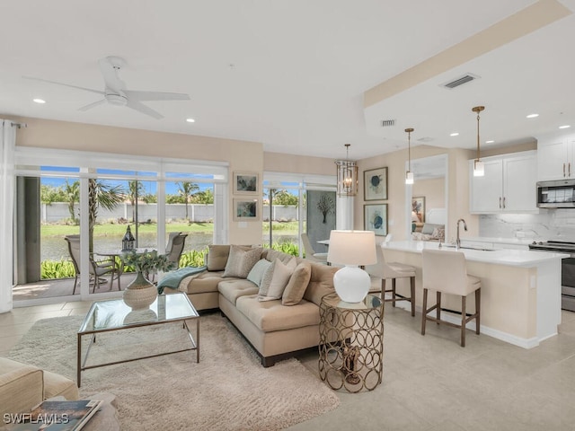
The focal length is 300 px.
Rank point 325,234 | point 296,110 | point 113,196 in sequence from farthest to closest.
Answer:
point 325,234 > point 113,196 > point 296,110

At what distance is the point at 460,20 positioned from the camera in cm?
219

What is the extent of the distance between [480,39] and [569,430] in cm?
277

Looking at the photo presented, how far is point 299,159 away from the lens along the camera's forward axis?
7.31 m

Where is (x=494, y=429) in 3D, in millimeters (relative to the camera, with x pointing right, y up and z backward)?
(1304, -1350, -1881)

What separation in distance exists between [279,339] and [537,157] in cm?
495

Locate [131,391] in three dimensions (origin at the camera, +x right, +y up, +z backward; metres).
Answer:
(-1.19, -1.34, -2.29)

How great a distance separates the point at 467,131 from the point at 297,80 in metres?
2.82

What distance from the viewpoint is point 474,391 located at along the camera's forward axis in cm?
229

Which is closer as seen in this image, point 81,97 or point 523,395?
point 523,395

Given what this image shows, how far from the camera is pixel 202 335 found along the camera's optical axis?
10.9 feet

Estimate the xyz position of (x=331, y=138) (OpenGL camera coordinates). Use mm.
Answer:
(839, 1478, -5746)

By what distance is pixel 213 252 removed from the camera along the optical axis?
4.62 m

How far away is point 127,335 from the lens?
328 centimetres

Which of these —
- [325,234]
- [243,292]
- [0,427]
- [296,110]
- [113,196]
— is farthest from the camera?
[325,234]

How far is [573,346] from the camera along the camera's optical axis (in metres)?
3.07

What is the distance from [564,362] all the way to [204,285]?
3.88m

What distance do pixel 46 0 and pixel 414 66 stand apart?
2980 mm

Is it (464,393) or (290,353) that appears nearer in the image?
(464,393)

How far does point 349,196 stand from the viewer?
759 cm

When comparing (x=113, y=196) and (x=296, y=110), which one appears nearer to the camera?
(x=296, y=110)

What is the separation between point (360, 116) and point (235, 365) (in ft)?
11.9

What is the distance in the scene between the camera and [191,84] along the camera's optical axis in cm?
339
